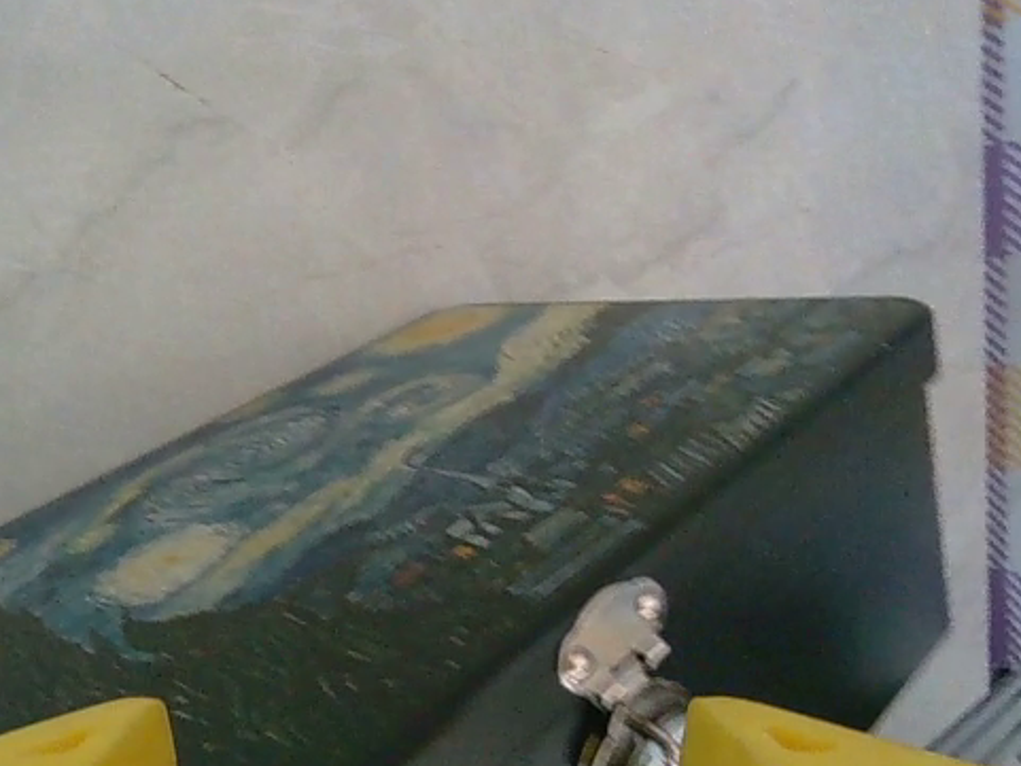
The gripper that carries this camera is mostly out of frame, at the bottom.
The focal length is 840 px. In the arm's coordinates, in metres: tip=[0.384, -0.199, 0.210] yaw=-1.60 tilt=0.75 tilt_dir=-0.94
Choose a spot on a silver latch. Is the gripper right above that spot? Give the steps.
Silver latch: at (614, 648)
Where the gripper would land: (269, 656)
Error right in the picture ≈ 0.041 m
Error up in the picture ≈ 0.001 m
Picture right, in the arm's axes = (cos(yaw), sin(yaw)) = (cos(-1.60), sin(-1.60)) = (-0.029, -1.000)
Picture up, in the arm's axes = (-sin(yaw), cos(yaw)) = (1.000, -0.029)
Move = error right × picture right + error up × picture up = 0.041 × (-0.029, -1.000) + 0.001 × (1.000, -0.029) = (0.000, -0.041) m
Target = tip + move = (0.384, -0.199) + (0.000, -0.041) = (0.384, -0.240) m
Length of the move = √(0.000² + (-0.041)²) = 0.041 m
Lined up (within 0.02 m)? 0.041 ≥ 0.02, so no
